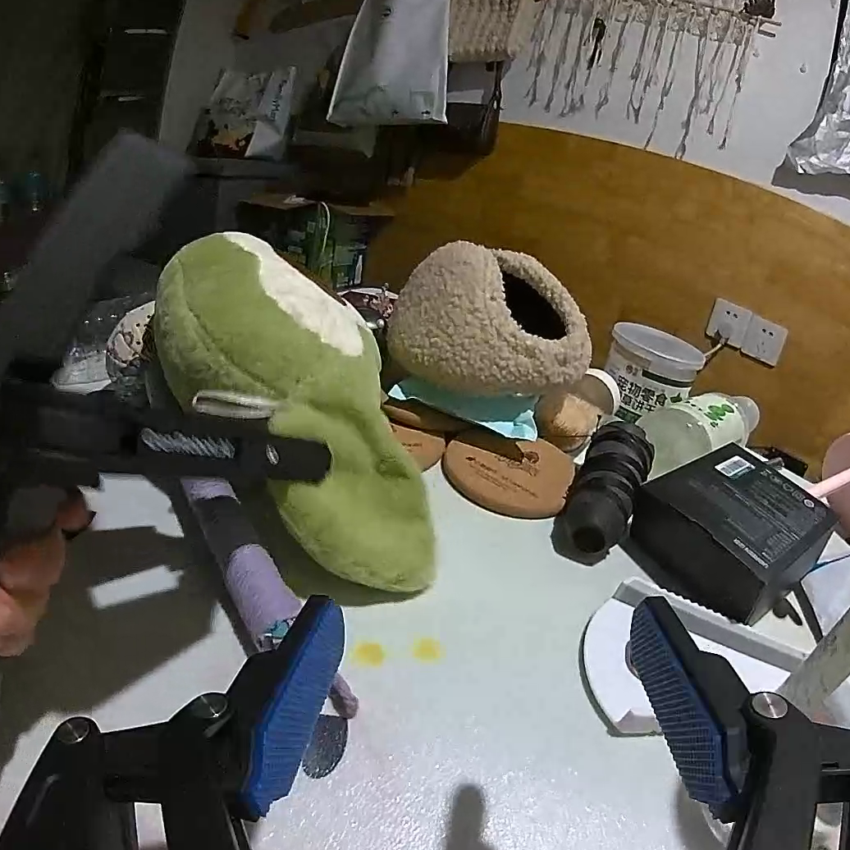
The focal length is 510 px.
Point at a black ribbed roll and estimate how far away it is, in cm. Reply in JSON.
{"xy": [605, 485], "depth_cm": 30.2}
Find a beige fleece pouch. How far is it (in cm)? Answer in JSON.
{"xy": [486, 321], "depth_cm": 32.1}
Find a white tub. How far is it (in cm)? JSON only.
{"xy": [655, 370], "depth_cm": 40.8}
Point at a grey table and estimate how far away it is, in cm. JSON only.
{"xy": [486, 731], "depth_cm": 19.1}
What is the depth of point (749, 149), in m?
0.796
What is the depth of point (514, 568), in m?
0.278
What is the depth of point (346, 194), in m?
1.231
